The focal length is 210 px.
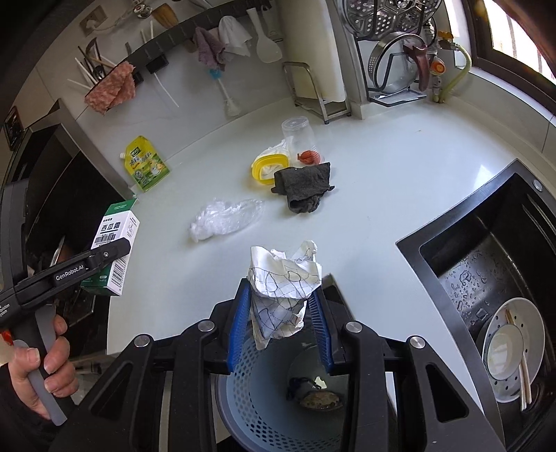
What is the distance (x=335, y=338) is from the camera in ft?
0.234

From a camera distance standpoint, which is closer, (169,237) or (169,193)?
(169,237)

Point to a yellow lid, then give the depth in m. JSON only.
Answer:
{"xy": [267, 168], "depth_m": 0.427}

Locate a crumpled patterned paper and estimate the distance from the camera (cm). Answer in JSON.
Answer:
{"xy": [282, 281], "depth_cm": 11.4}

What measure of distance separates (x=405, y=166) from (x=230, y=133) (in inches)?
21.17

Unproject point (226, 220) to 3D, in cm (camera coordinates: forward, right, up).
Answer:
(36.8, -9.3, 2.9)

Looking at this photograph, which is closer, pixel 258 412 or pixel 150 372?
pixel 150 372

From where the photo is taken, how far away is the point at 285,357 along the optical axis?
18.01 inches

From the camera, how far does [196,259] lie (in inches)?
13.95

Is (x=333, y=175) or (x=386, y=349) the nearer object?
(x=386, y=349)

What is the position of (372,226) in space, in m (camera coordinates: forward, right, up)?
(0.278, 0.129, 0.015)

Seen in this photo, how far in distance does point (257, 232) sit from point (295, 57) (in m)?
0.475

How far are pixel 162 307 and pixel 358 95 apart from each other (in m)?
0.626

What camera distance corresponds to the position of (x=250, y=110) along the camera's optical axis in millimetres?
606

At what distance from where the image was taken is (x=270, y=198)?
381 millimetres

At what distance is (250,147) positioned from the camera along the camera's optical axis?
0.528 m

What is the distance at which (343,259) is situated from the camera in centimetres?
26.6

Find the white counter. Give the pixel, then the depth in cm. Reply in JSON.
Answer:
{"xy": [383, 194], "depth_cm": 30.3}

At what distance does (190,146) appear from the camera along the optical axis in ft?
2.059

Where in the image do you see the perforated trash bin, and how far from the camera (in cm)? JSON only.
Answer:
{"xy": [251, 396], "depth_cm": 33.0}

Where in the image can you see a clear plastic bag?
(226, 220)

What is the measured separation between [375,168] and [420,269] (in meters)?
0.203

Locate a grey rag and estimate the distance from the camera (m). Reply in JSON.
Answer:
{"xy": [303, 188], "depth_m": 0.350}
